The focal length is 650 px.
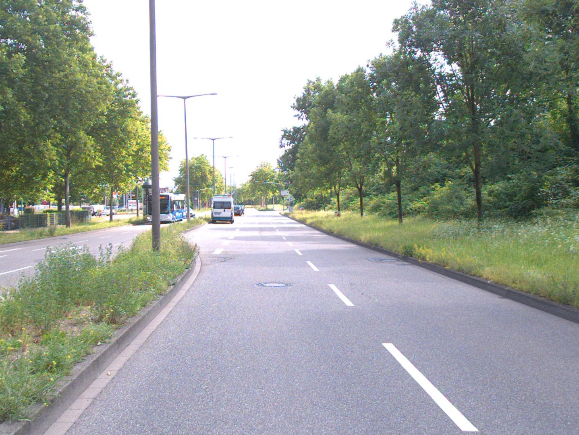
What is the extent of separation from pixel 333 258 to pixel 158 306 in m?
11.6

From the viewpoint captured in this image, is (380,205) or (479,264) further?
(380,205)

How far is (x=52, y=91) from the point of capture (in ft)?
123

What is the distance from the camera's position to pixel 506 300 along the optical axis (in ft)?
37.8

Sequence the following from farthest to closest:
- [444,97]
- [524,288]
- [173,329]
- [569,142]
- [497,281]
[569,142] → [444,97] → [497,281] → [524,288] → [173,329]

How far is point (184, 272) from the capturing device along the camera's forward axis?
1405 cm

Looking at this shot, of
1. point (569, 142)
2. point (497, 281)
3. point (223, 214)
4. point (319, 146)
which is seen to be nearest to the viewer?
point (497, 281)

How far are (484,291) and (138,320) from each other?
7.38 metres

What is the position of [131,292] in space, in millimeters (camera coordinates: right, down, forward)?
(-2151, 970, 8809)

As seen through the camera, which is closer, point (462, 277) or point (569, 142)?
point (462, 277)

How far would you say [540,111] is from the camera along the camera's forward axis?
3359 centimetres

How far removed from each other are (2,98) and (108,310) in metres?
27.2

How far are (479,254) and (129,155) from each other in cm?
4283

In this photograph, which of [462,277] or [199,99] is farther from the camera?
[199,99]

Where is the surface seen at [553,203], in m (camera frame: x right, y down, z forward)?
(11.41, -0.57, 28.44)

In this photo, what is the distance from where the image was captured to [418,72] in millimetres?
24724

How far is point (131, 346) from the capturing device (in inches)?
289

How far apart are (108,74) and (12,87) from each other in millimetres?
21804

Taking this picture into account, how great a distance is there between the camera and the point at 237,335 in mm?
8119

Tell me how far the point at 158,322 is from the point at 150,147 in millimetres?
56723

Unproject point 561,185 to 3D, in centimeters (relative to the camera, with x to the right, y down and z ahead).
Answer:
(1255, -140, 3033)

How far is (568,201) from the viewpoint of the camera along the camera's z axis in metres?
26.9

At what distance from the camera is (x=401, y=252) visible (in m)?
21.2
